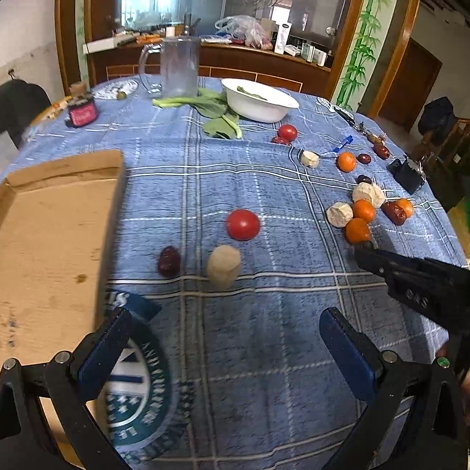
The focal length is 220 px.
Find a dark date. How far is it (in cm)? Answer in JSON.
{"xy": [169, 261], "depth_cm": 18.2}
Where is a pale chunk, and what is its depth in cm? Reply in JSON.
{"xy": [224, 266], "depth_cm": 16.8}
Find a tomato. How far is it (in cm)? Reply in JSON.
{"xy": [243, 224], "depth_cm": 20.3}
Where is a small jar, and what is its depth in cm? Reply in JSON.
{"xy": [83, 112], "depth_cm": 29.7}
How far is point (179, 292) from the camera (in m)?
0.18
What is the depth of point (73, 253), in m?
0.18
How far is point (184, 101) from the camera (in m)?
0.36
